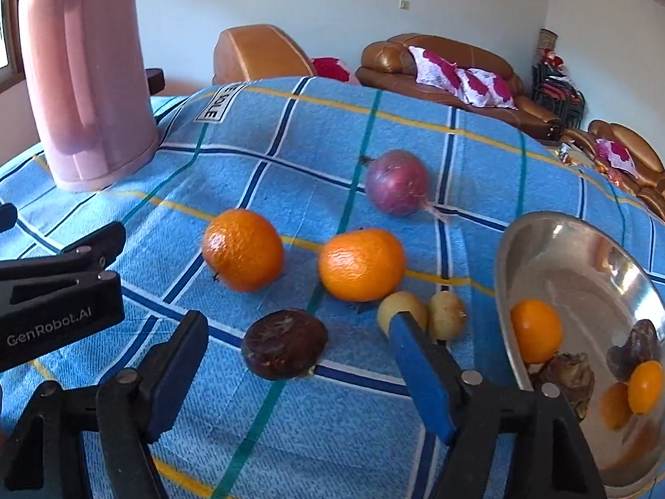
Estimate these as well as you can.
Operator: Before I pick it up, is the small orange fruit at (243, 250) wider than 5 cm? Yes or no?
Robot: No
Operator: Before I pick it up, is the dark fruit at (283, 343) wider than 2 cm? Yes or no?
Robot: Yes
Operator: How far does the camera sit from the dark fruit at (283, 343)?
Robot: 12.0 cm
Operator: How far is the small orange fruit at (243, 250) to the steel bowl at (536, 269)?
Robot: 22.0 cm
